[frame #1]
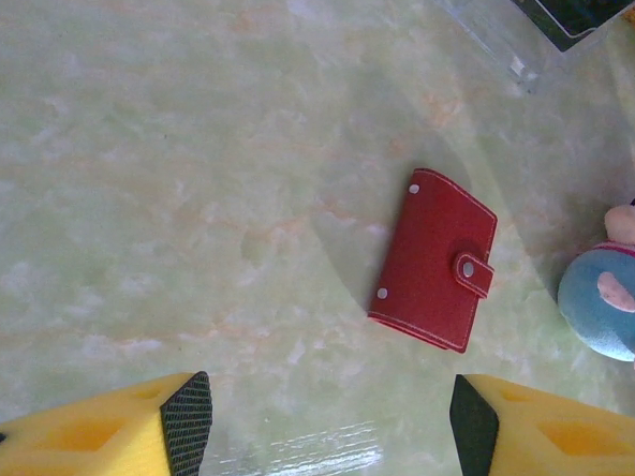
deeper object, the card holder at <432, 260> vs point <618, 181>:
point <618, 181>
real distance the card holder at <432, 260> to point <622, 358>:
17.2cm
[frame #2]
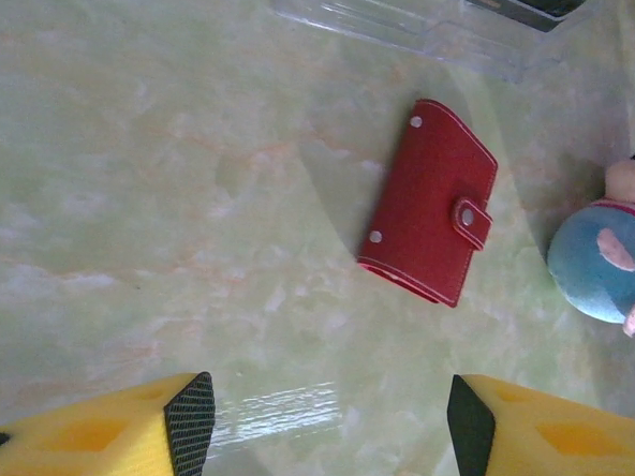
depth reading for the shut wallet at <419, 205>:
23.5cm
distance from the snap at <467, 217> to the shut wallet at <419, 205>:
3.7cm
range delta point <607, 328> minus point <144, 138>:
19.3cm
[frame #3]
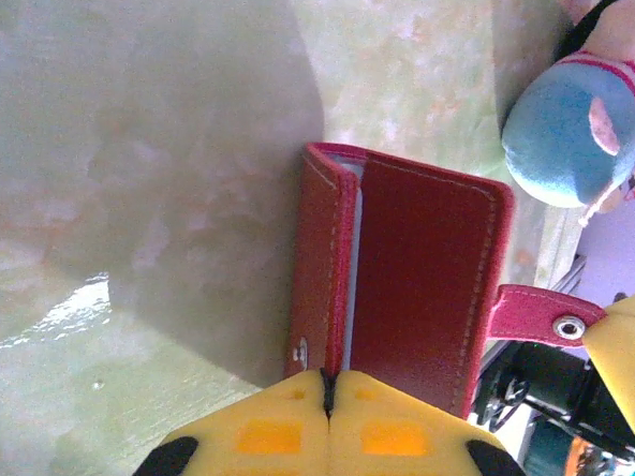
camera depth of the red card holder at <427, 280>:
11.8cm
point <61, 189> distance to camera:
9.2cm
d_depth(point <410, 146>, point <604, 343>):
5.3cm
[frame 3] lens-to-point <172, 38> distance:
10.0cm
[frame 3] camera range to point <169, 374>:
12.8cm
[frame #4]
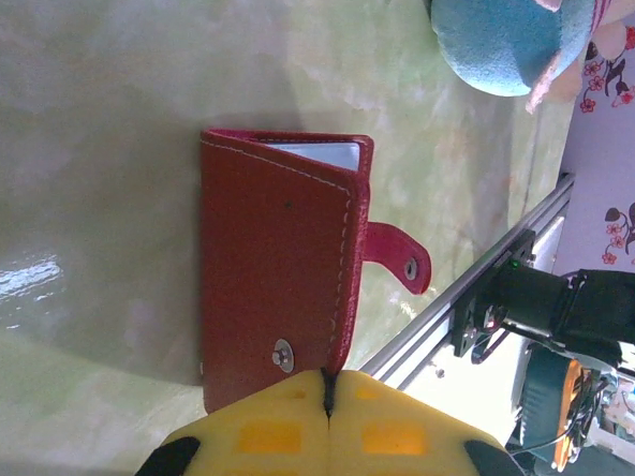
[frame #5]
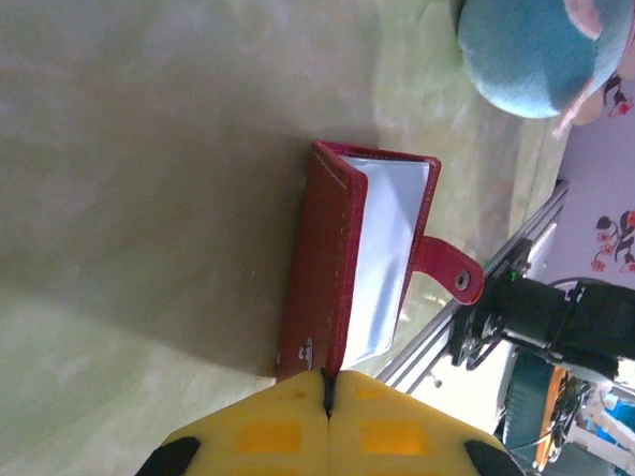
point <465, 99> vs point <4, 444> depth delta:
14.4cm
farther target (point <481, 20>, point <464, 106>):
point <464, 106>
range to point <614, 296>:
37.1cm
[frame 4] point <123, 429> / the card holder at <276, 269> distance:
9.0cm
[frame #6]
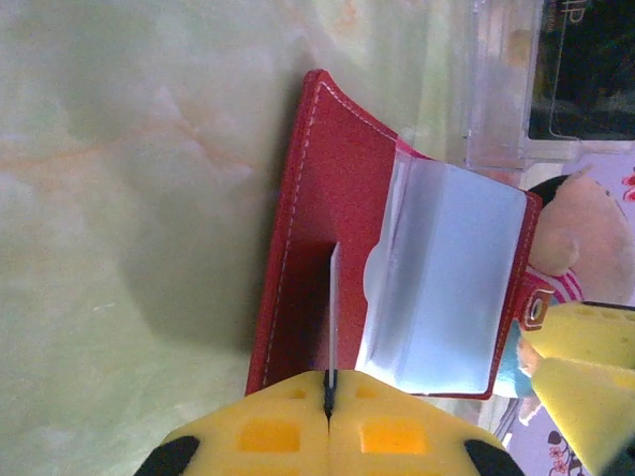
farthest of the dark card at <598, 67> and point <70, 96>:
the dark card at <598, 67>
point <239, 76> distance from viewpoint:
9.6cm
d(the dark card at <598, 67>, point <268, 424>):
23.7cm
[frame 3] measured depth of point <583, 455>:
73.4cm
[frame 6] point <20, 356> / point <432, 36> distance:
17.3cm
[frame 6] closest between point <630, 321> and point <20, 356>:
point <20, 356>
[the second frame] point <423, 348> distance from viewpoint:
26.3cm
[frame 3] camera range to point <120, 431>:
12.1cm
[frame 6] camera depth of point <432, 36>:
17.1cm
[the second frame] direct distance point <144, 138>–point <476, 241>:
19.4cm
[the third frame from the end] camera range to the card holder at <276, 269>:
11.0cm
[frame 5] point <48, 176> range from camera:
9.1cm
